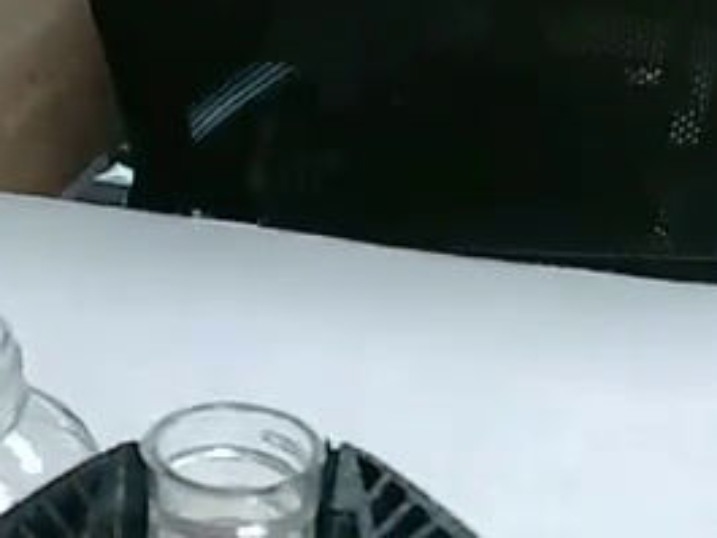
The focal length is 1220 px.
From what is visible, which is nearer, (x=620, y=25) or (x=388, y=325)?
(x=388, y=325)

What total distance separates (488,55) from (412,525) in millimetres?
563

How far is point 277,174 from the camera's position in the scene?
28.52 inches

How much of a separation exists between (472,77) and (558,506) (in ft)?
1.200

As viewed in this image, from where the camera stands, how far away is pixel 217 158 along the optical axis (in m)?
0.724

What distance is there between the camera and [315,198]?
731 millimetres

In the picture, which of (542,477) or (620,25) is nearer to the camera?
(542,477)

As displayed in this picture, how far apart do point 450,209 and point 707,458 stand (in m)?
0.356

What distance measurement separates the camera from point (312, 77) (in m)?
0.685

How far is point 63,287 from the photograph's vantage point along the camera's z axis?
444 mm

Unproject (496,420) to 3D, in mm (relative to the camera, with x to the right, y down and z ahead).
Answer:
(43, 48, 388)

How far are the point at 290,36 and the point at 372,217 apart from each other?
0.120m

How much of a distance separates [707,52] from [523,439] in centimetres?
33.1

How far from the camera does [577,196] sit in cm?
70.5

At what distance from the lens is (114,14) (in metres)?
0.696

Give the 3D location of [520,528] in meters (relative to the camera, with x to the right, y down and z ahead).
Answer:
(0.045, 0.072, 0.340)

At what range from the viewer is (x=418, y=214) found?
0.722 metres

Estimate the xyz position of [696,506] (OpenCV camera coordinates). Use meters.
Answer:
(0.096, 0.068, 0.356)

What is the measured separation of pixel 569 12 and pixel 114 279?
305mm

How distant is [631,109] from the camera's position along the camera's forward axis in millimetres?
670

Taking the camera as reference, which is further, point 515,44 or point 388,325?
point 515,44
